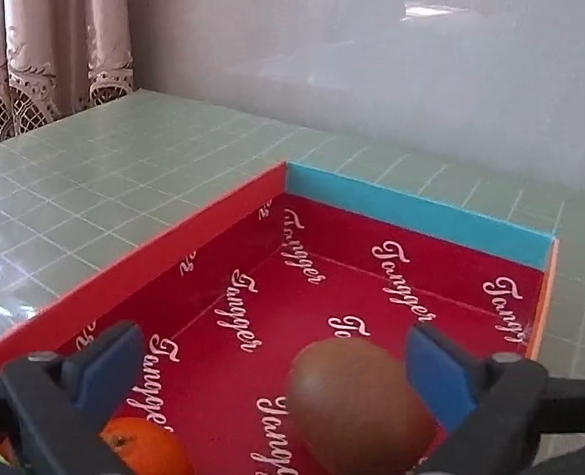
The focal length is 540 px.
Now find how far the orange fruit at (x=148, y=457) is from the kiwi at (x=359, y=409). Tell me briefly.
The 3D distance between the kiwi at (x=359, y=409) and the orange fruit at (x=148, y=457) comes to 2.7 inches.

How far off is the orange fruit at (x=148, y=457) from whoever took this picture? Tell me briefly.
The camera is separated from the orange fruit at (x=148, y=457) by 6.5 inches.

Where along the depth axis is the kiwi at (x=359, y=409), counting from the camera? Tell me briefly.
The depth of the kiwi at (x=359, y=409) is 6.6 inches.

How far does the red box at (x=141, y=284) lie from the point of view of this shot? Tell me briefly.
Along the camera's viewing axis, the red box at (x=141, y=284) is 9.4 inches out.

